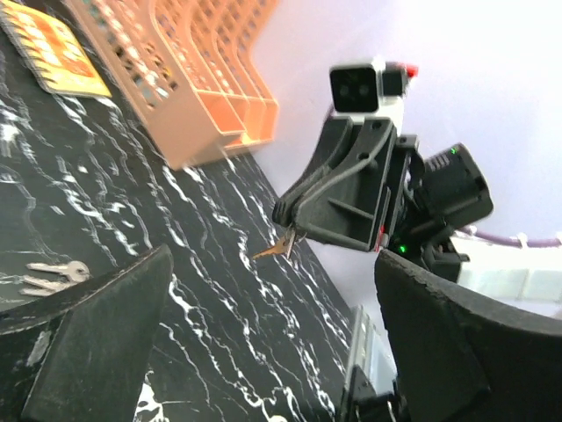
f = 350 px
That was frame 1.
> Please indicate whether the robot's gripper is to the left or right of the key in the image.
Right
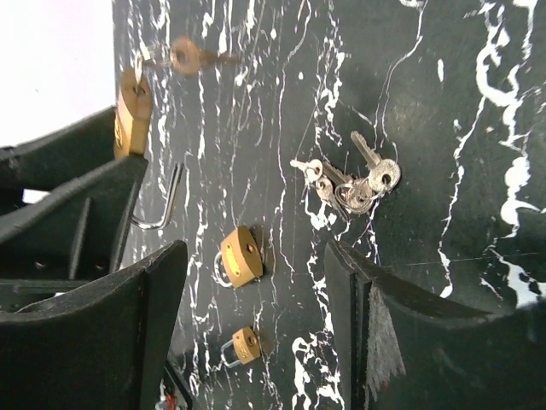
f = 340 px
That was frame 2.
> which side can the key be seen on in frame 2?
Right
